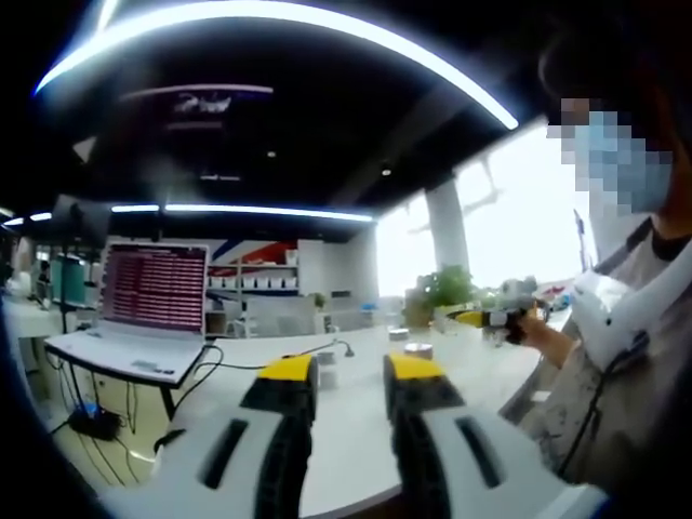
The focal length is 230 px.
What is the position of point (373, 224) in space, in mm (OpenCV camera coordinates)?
(520, -749, 5139)

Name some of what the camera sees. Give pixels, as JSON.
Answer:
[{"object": "laptop", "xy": [144, 306]}]

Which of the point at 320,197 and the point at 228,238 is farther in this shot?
the point at 228,238

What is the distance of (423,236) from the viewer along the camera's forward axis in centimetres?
367.2

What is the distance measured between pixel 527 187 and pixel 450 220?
1.34 m

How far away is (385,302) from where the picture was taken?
54.64 inches

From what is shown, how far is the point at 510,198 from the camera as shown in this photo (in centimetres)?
213.3

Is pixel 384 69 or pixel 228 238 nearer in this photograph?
pixel 384 69

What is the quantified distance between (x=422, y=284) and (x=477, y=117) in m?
2.21

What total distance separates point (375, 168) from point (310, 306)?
234.4 cm

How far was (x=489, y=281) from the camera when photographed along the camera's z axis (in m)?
2.44

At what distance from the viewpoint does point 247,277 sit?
493.2cm

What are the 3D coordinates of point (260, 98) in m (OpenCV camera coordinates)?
(-0.269, -0.467, 0.505)

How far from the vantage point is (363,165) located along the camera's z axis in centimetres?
312.5

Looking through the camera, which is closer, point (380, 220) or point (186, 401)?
point (186, 401)

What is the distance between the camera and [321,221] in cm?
531.3

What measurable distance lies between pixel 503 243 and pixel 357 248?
395.2 cm

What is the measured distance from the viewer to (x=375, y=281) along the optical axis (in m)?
5.06
